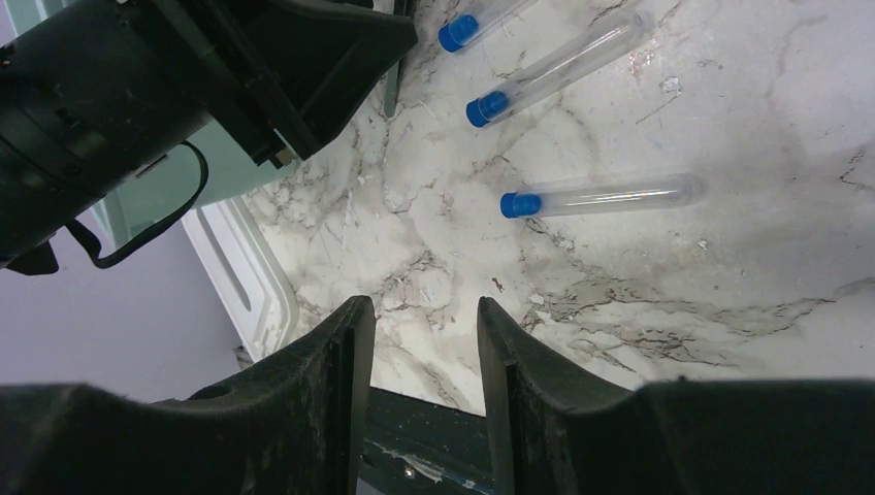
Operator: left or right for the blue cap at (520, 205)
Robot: Right.
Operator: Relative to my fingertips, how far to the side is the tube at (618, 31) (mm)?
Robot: 72 millimeters right.
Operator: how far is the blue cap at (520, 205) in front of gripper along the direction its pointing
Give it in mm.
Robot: 70 millimeters.
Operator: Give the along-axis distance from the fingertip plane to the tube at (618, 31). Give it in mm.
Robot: 86 millimeters.
